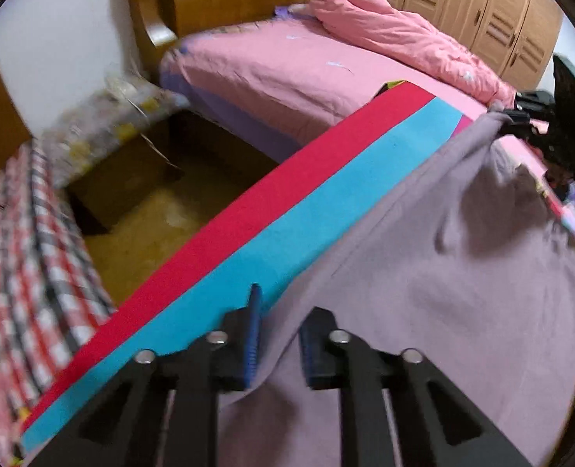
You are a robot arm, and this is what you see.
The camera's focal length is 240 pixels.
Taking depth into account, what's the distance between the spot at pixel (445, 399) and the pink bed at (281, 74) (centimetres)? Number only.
65.1
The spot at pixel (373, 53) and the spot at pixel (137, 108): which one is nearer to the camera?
spot at pixel (137, 108)
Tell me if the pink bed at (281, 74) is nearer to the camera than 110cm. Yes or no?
yes
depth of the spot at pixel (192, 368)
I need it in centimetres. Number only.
6.0
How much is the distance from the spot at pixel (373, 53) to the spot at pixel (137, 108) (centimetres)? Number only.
87.4
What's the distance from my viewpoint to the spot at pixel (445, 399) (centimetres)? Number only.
4.6
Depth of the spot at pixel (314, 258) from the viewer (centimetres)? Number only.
16.4
